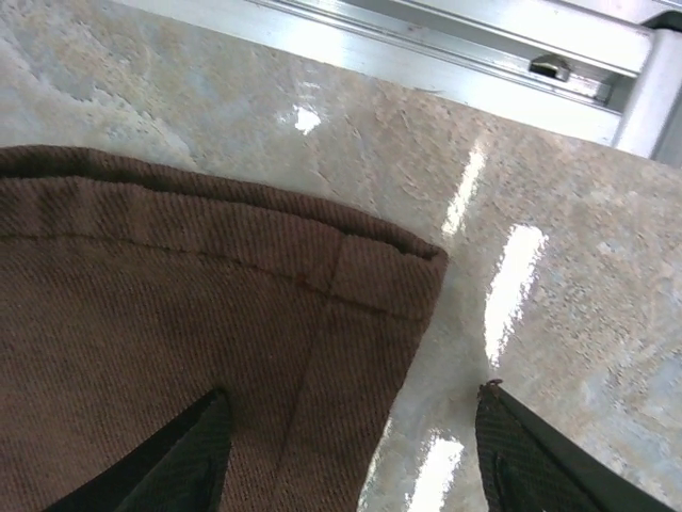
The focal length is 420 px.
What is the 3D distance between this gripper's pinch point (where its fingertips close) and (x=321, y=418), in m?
0.008

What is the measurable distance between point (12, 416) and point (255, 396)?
6.2cm

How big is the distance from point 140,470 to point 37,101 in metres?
0.075

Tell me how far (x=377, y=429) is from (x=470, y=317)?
32 millimetres

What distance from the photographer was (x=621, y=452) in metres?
0.098

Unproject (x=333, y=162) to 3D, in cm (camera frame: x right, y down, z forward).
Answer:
(-0.3, -1.9, 8.6)

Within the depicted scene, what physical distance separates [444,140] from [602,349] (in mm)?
59

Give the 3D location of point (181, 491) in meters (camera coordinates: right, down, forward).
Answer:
(-0.027, 0.039, 0.069)

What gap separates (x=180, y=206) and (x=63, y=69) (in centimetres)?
3.6

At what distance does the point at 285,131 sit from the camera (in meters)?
0.084

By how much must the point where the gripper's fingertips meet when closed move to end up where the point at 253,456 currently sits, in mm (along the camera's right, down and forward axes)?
(-24, 12, 3)

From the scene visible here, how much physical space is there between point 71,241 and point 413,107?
0.252 ft

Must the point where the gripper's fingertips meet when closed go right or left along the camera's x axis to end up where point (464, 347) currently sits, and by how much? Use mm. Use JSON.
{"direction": "right", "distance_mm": 25}

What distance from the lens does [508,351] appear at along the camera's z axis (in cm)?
9.3

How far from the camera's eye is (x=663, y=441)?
3.83 inches

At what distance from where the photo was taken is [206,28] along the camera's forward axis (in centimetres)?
8.2

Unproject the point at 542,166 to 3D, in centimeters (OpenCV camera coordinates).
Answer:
(4.0, -1.8, 8.5)

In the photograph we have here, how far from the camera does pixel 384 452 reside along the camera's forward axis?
10.0 cm

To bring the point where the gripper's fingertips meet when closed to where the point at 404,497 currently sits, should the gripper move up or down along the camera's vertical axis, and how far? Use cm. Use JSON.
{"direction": "down", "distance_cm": 2.5}

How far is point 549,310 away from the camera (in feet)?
0.299

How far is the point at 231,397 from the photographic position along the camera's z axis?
0.095m

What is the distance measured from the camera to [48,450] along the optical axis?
0.340 ft
